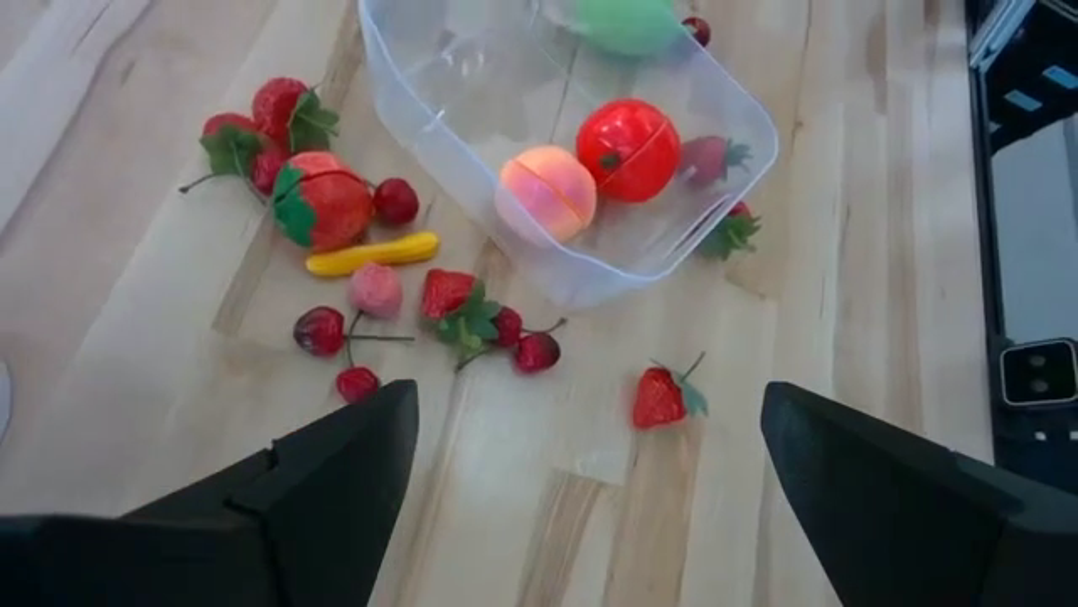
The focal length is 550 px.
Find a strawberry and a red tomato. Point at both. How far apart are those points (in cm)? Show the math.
Strawberry: pixel (667, 402), depth ≈ 28.5 cm
Red tomato: pixel (627, 137), depth ≈ 29.7 cm
Difference across the image ≈ 14.3 cm
Depth difference = 29.7 - 28.5 = 1.2 cm
Distance = √(difference across the image² + depth difference²) = √(14.3² + 1.2²) = 14.4 cm
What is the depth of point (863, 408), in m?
0.36
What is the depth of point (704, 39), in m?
0.39
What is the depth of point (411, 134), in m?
0.29
